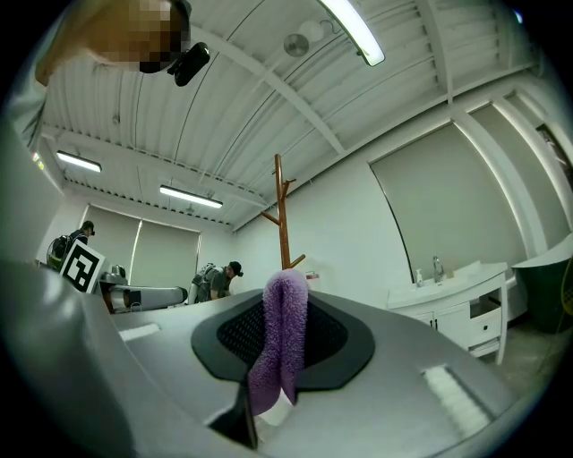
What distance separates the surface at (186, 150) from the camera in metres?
1.60 m
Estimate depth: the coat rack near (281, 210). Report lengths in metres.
0.55 m
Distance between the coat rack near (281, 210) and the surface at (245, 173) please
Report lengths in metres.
2.03 m
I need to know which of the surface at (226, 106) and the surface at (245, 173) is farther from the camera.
The surface at (245, 173)
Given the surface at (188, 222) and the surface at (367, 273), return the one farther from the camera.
The surface at (188, 222)
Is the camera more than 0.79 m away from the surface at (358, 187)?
Yes
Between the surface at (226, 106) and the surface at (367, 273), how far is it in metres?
2.54 m
